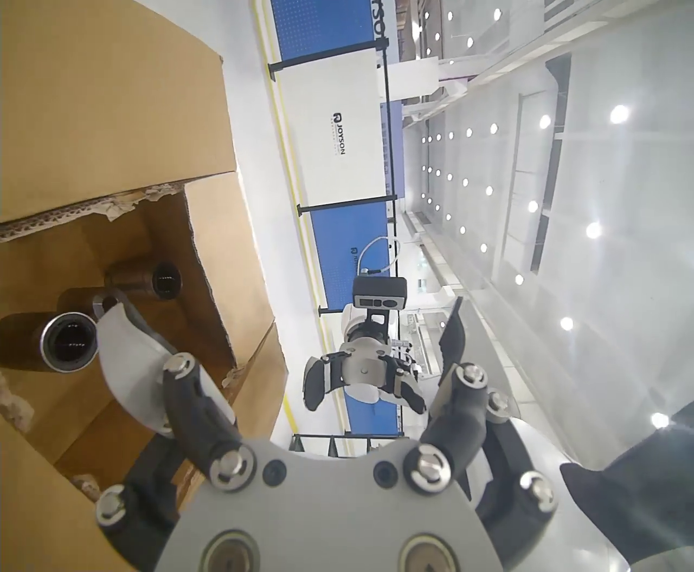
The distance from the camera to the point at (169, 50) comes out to 19 cm.
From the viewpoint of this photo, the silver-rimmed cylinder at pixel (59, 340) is 20 cm away.
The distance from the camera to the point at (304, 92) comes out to 246 cm.
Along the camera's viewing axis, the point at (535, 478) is 6 cm out.
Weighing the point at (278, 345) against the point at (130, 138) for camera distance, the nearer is the point at (130, 138).
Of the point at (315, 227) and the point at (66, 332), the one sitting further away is the point at (315, 227).
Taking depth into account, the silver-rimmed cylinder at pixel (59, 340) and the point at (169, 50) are 25 cm apart.
